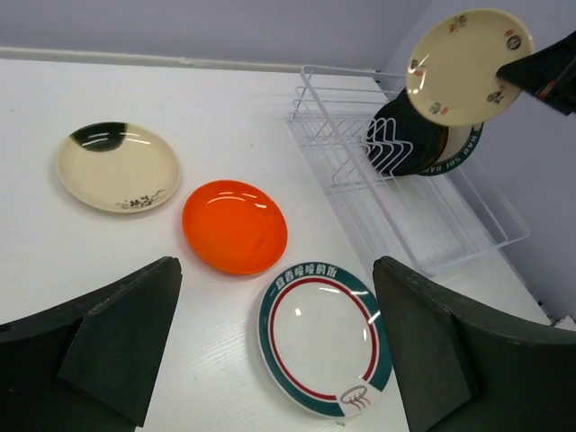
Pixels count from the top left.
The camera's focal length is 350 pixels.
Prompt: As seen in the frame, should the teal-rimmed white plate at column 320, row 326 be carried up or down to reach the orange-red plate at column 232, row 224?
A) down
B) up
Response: B

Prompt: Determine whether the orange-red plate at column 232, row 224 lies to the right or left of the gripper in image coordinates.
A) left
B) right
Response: A

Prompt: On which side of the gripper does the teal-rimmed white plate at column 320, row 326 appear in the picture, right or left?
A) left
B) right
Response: B

